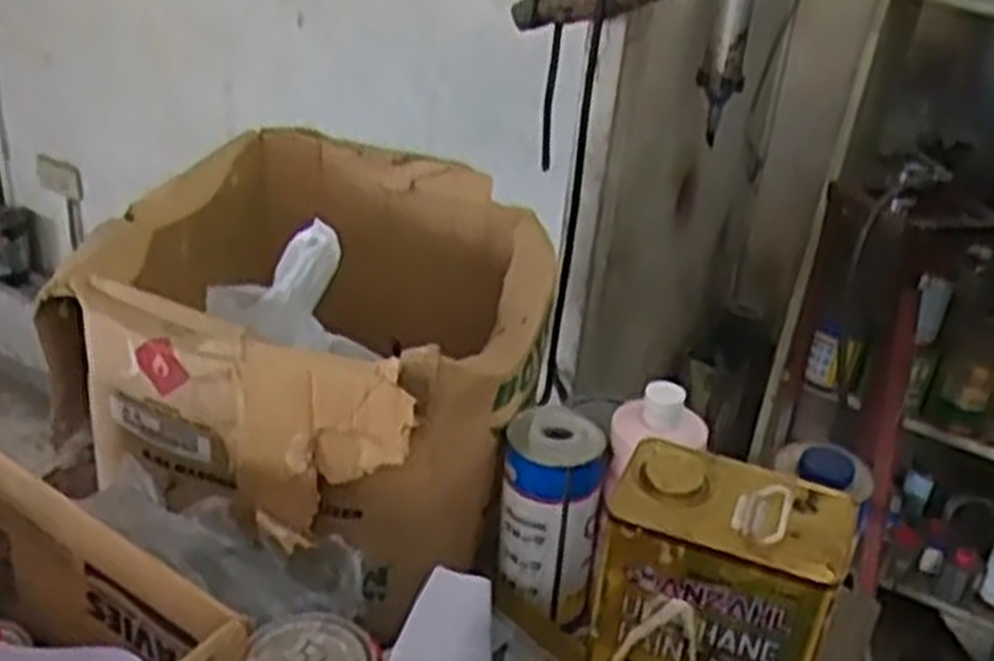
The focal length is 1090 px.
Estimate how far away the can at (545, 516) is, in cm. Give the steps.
Endpoints: (562, 405), (542, 616)
Physical span ≈ 18.4 cm
Span in the image = √((562 − 542)² + (616 − 405)²) = 212 px
Distance from the camera = focal length × physical span / span in the image = 1090 × 18.4 / 212 = 94.6 cm
